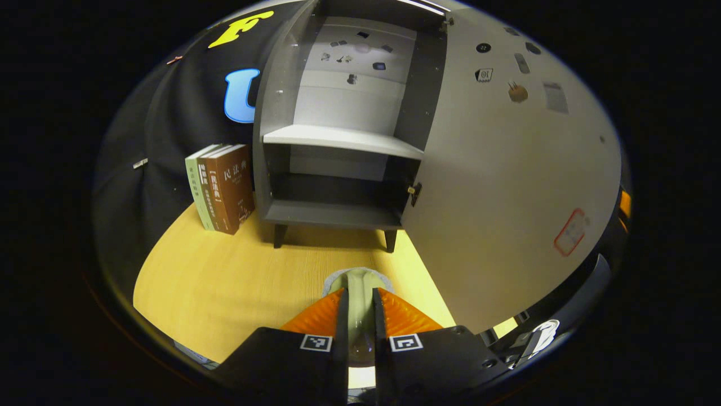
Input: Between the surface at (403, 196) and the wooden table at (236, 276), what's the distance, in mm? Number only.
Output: 486
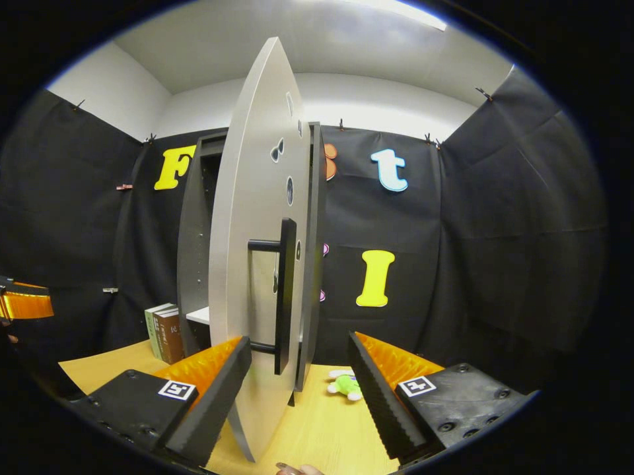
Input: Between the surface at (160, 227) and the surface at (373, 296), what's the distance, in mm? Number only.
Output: 1082
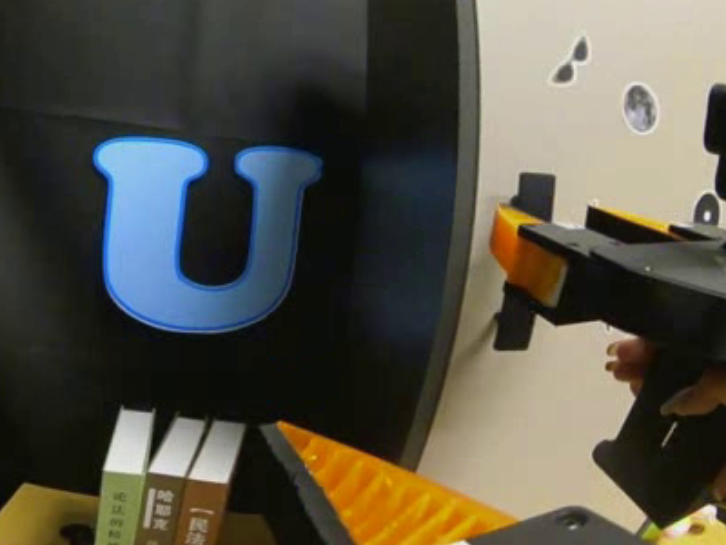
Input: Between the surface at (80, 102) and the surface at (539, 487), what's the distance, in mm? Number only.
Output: 819
